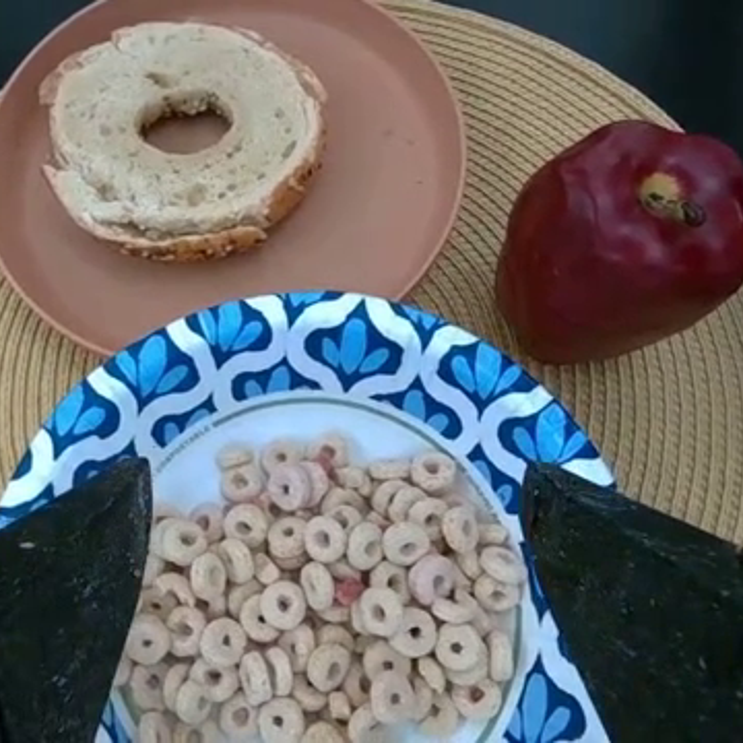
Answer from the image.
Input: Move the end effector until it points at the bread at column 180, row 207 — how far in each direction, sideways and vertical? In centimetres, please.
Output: 4.7 centimeters left; 2.7 centimeters up
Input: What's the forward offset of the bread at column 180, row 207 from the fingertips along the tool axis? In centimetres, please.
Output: 15.1 centimeters
